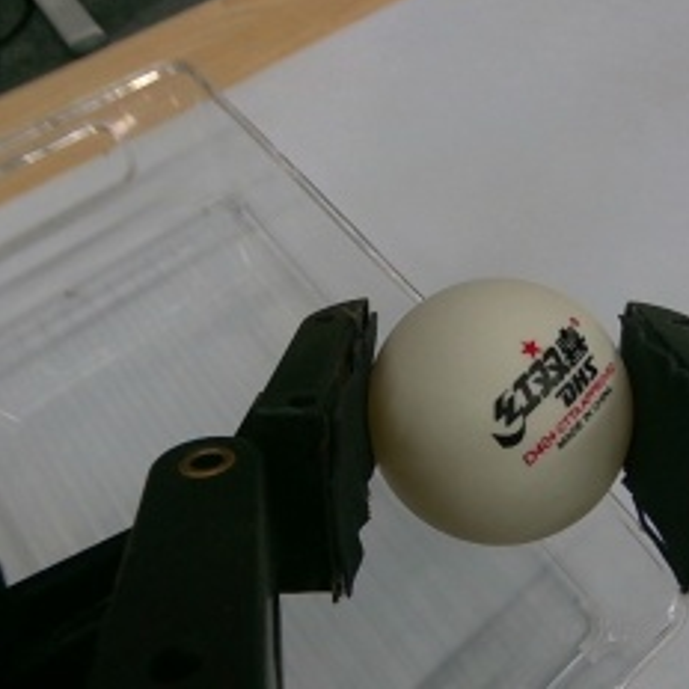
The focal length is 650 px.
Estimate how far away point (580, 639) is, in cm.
22.5
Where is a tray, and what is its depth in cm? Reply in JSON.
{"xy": [66, 289], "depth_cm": 28.4}
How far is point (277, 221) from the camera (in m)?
0.30
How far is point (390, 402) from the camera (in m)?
0.09
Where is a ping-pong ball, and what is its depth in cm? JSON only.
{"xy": [500, 399], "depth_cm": 8.2}
